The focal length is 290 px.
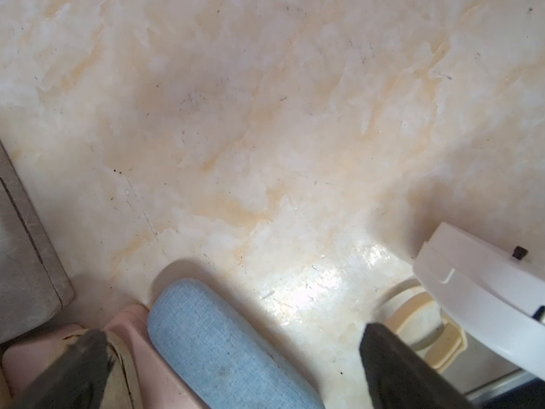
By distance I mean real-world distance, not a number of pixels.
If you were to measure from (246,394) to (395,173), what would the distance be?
7.48 inches

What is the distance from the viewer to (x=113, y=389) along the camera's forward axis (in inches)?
7.84

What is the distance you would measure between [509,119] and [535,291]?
0.13m

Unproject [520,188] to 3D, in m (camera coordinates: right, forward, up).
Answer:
(0.174, 0.234, 0.012)

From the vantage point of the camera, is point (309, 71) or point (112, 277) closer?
point (309, 71)

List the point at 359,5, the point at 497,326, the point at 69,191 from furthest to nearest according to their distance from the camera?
the point at 69,191 > the point at 359,5 > the point at 497,326

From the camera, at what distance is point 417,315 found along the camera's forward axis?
0.25 metres

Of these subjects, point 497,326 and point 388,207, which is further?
point 388,207

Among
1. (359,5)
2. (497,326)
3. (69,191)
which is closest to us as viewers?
(497,326)

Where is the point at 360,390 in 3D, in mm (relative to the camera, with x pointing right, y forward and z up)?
(70, 261, -141)

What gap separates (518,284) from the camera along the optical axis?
0.509 feet

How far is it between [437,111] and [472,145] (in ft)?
0.11

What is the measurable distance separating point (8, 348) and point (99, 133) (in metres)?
0.20

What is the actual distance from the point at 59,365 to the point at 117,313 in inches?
7.68

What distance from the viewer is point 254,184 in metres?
0.24

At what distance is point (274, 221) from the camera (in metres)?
0.24

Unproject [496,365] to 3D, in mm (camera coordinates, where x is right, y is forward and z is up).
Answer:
(168, 256, -114)

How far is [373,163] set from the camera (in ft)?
0.76

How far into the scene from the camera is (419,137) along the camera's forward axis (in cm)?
23.0

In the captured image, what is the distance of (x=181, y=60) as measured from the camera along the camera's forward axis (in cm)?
22.2

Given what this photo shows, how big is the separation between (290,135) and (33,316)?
0.25 m

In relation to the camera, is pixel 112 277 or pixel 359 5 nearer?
pixel 359 5

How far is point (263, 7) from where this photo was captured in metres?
0.22
